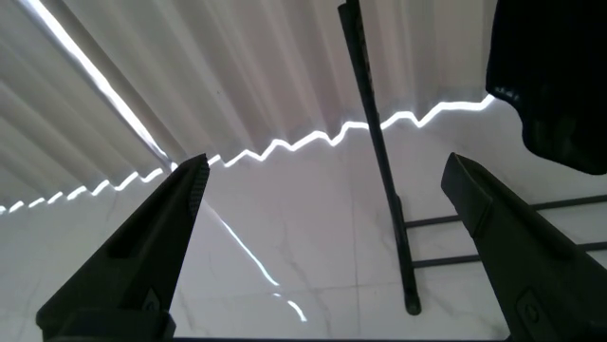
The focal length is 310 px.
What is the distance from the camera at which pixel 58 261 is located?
1468 mm

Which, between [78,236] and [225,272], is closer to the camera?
[225,272]

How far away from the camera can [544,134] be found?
0.627 metres

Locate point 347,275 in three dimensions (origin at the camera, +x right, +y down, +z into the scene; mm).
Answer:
(146, 315, 956)

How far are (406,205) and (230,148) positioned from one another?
0.914m

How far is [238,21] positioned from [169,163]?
33.87 inches

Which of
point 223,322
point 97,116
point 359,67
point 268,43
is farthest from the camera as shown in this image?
point 97,116

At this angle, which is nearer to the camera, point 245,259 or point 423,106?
point 245,259

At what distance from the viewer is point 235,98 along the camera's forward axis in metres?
1.386

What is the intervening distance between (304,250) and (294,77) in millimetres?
730

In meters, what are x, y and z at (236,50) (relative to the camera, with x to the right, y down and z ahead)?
(-0.255, -0.494, 1.234)

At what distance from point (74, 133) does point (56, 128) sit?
8.1 centimetres

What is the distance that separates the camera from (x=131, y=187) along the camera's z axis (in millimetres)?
1697

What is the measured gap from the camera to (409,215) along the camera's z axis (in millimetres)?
1027

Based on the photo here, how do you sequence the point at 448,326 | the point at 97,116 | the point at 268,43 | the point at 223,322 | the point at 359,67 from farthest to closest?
the point at 97,116 > the point at 268,43 > the point at 223,322 > the point at 448,326 > the point at 359,67

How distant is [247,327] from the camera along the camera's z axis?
0.949 metres

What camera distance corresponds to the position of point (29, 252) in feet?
5.224

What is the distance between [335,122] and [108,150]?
1185 mm

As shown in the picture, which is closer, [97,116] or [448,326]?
[448,326]

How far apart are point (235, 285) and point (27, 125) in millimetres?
1350

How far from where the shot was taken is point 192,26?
1.157 metres

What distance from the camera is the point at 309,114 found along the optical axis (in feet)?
4.811

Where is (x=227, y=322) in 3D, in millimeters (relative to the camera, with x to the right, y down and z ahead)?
(-232, 472, 981)
